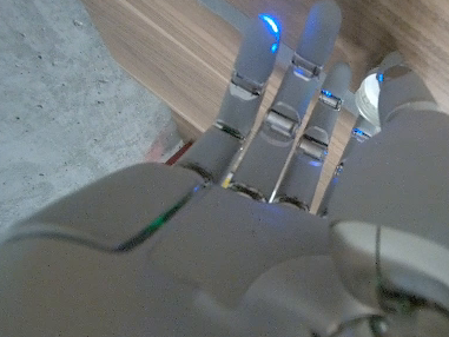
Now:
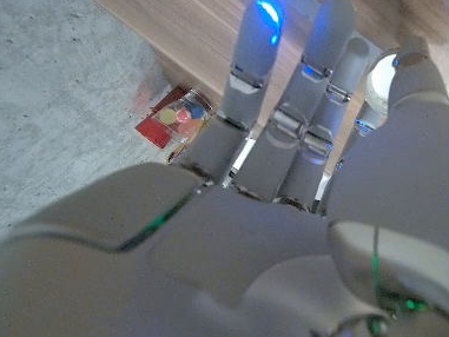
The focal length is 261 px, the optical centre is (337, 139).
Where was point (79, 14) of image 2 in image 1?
[106, 80]
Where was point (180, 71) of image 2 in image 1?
[193, 129]
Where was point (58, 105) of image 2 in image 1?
[73, 163]
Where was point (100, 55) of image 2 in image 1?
[120, 116]
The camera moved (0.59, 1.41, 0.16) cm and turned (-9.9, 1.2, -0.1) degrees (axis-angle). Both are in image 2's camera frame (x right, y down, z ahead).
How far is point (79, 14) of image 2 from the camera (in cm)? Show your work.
In image 1: (106, 80)
Lens distortion: small, but non-square pixels can throw off triangulation
Depth by eye ≈ 40.7 cm
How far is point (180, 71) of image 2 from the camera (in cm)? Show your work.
In image 1: (193, 129)
Lens distortion: small, but non-square pixels can throw off triangulation
Depth by eye ≈ 58.0 cm
